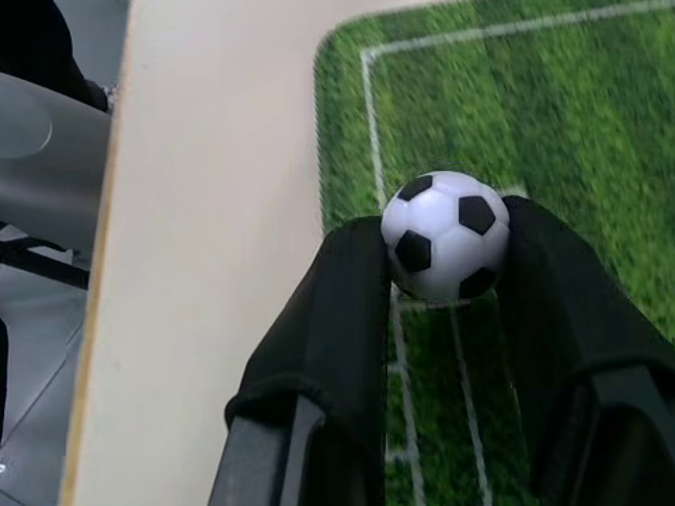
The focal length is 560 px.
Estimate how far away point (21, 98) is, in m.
0.333
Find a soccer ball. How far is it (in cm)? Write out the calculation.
Location: (445, 222)
Edges: (445, 171), (445, 300)
Span in pixels = 300 − 171 = 129 px
True span ≈ 2.0 cm
Distance from the camera = focal length × true span / span in pixels = 560 × 2.0 / 129 = 8.7 cm
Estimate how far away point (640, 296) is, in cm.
9.8
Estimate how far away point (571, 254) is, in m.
0.076
